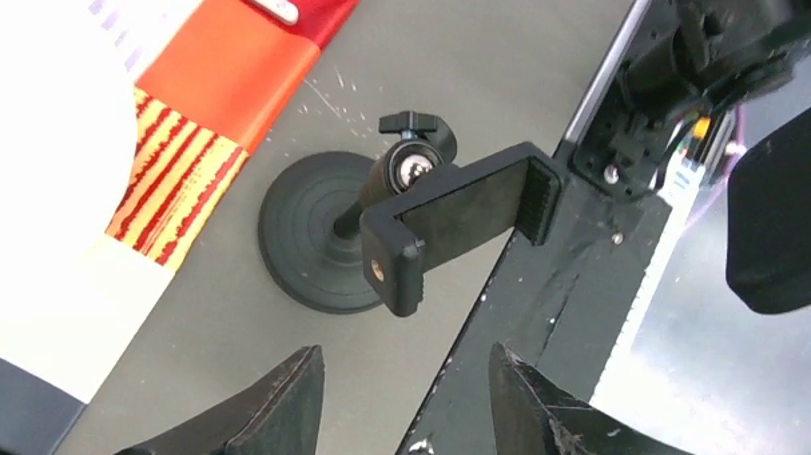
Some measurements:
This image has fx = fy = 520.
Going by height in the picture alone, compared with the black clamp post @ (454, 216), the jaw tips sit lower.
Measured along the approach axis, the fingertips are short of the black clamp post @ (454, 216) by 5.3 cm.
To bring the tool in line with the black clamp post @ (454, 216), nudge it right.
